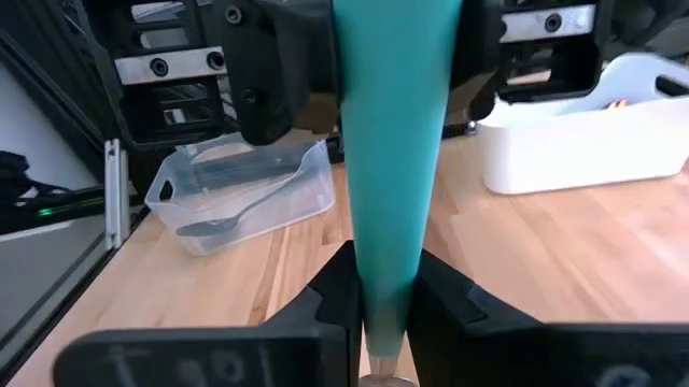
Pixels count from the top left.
I'd like the distance from the camera to the surface at (113, 91).
0.125 m.
closest to cam between the surface at (104, 323) and the surface at (78, 217)?
The surface at (104, 323).
Taking 0.3 m as the threshold, is the surface at (30, 22) beyond it from the camera? Reply YES or NO.
YES.
